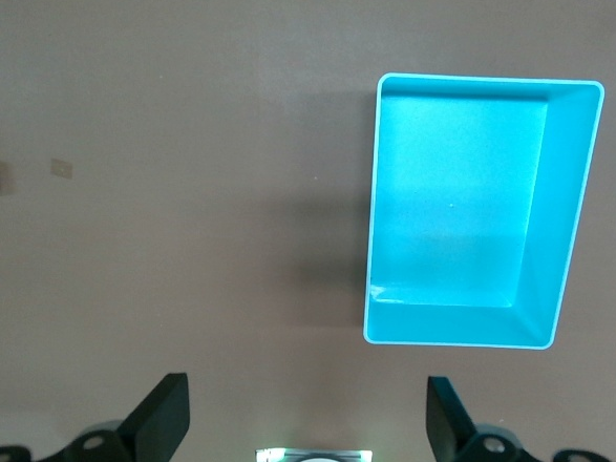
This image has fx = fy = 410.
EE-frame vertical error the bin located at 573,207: 6.1 centimeters up
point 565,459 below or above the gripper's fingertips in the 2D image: below
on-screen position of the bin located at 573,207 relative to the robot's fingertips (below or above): above
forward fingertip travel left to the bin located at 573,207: 31.0 centimeters
